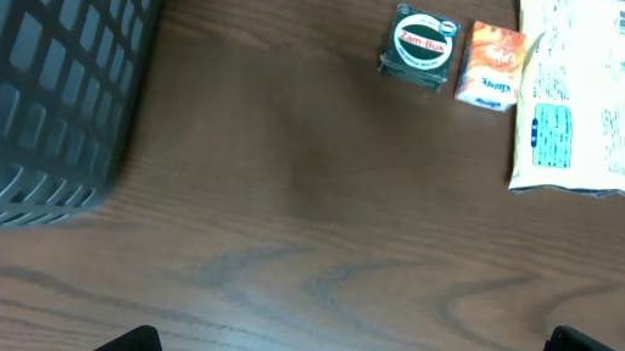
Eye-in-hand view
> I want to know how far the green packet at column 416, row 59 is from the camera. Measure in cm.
36.0cm
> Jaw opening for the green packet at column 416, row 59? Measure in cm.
5.9cm
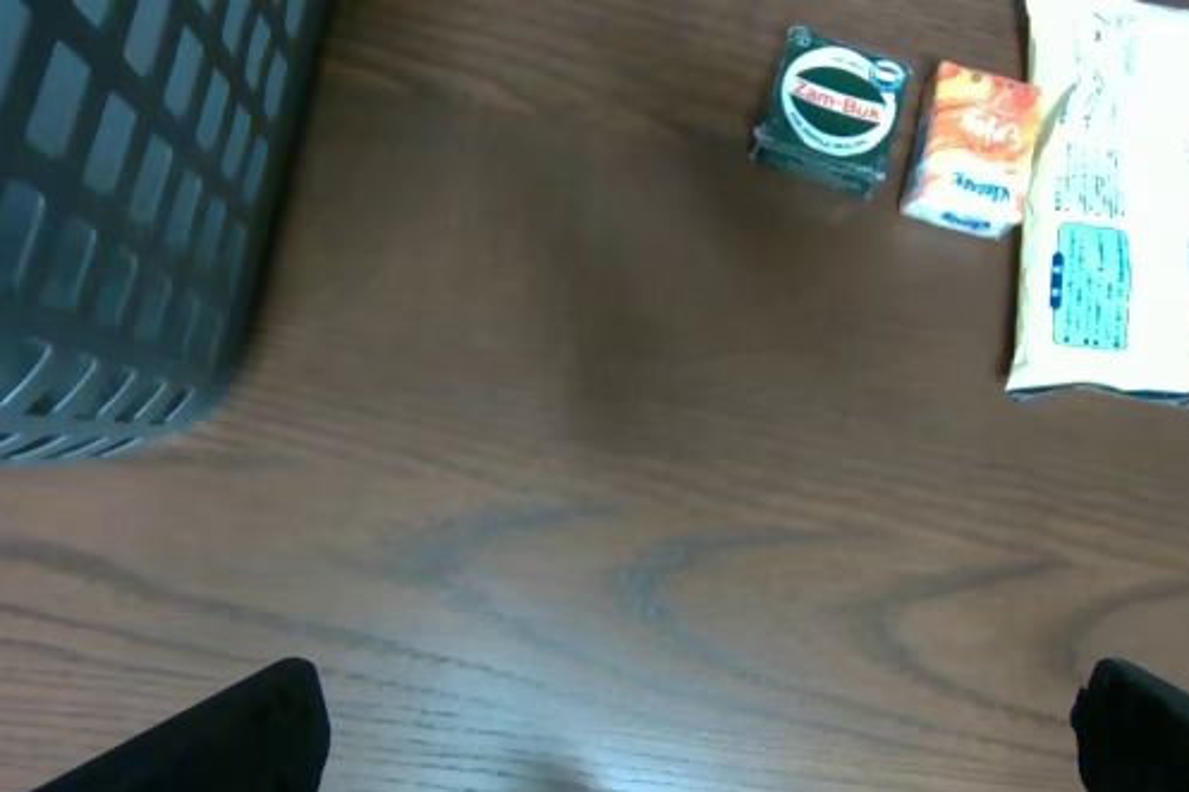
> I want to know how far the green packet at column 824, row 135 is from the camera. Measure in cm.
36.0cm
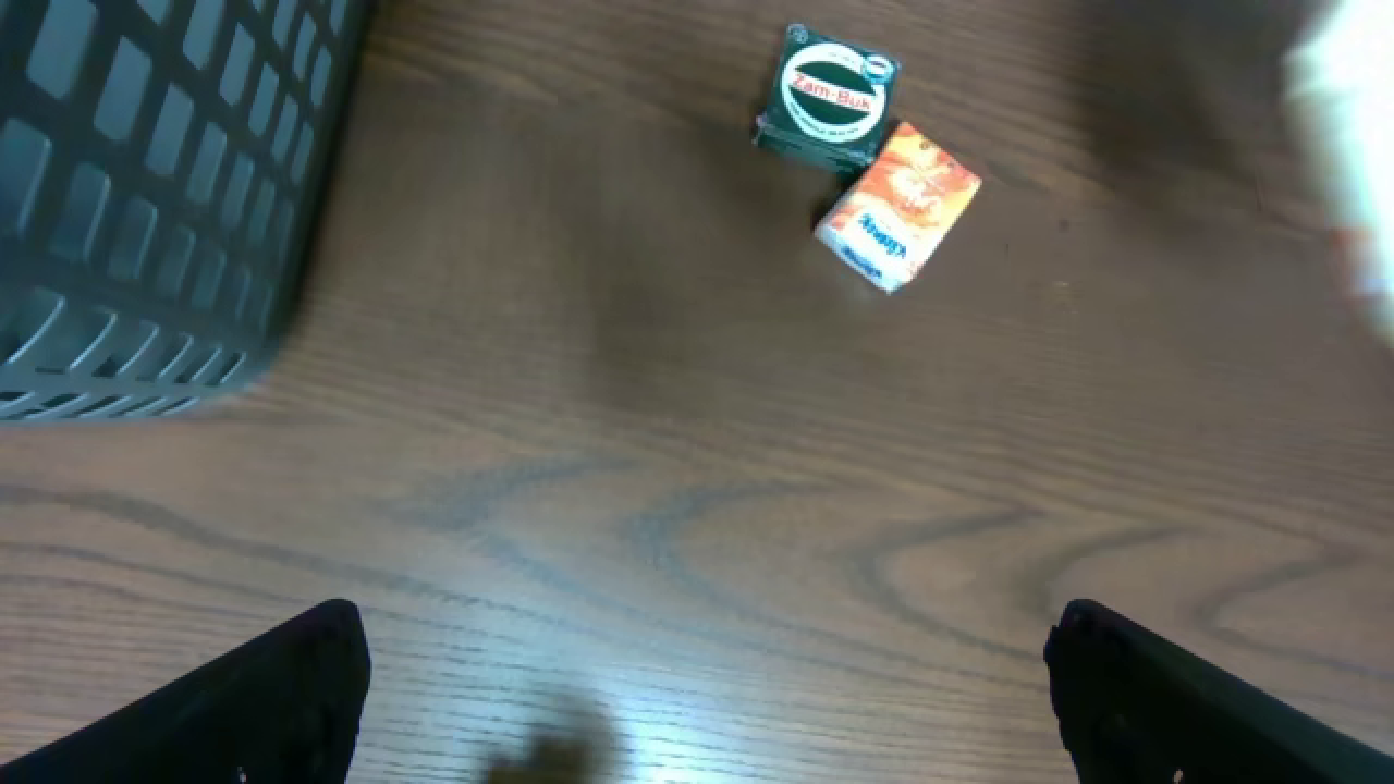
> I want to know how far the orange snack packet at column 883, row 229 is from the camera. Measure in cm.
35.4cm
